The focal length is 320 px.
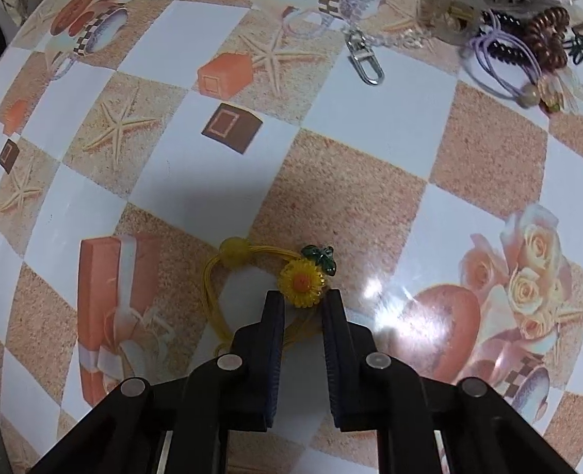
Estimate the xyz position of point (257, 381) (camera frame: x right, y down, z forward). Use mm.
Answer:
(-9, 38, 76)

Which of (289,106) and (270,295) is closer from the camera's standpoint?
(270,295)

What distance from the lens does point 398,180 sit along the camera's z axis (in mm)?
134

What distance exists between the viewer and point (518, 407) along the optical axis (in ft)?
0.372

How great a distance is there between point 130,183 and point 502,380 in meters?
0.209

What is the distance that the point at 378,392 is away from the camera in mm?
71

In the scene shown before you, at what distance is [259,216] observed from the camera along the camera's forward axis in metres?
0.137

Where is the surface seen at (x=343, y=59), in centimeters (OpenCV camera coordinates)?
(2.7, -9.2, 14.5)

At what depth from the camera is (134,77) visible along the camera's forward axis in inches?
6.05

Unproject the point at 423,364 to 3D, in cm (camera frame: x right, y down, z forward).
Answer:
(5.7, 5.7, 12.3)

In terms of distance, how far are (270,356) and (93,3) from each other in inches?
11.25

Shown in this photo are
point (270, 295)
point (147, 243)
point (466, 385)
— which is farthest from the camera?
point (147, 243)

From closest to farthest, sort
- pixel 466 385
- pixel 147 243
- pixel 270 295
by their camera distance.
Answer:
pixel 466 385
pixel 270 295
pixel 147 243

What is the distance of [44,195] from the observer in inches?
5.86

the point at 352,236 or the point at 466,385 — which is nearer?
the point at 466,385

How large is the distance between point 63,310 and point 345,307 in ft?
0.489

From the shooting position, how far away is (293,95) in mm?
144

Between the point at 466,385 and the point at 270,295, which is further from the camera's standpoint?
the point at 270,295

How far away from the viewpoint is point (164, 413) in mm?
65

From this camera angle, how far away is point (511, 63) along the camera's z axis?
0.138 m

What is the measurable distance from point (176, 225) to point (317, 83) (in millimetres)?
97

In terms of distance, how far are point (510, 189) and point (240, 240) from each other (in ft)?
0.435

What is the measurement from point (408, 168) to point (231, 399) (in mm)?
117
